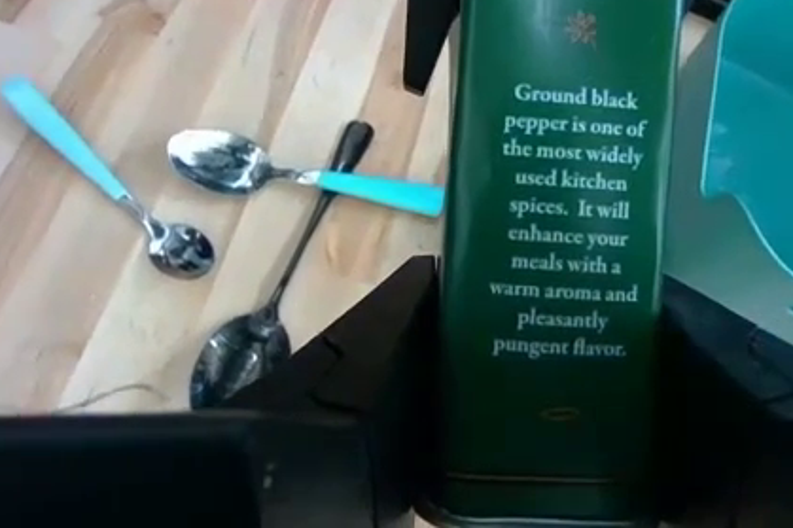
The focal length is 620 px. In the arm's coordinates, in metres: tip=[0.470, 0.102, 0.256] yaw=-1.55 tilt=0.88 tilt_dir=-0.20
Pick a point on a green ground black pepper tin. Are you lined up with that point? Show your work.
Green ground black pepper tin: pixel (566, 188)
Where the gripper would land if lowered straight down: (531, 287)
Error right in the picture: about -0.008 m (measured parallel to the ground, though from here the point appears right of the landing spot)
Error up in the picture: about 0.000 m
Picture right, in the arm's axes = (cos(yaw), sin(yaw)) = (cos(-1.55), sin(-1.55)) = (0.021, -1.000)
Picture up, in the arm's axes = (-sin(yaw), cos(yaw)) = (1.000, 0.021)
Move = error right * picture right + error up * picture up = -0.008 * (0.021, -1.000) + 0.000 * (1.000, 0.021) = (0.000, 0.008) m
New position = tip + move = (0.470, 0.102) + (0.000, 0.008) = (0.470, 0.110) m
Distance to move = sqrt(0.000^2 + 0.008^2) = 0.008 m
Lined up (within 0.02 m)? 0.008 < 0.02, so yes
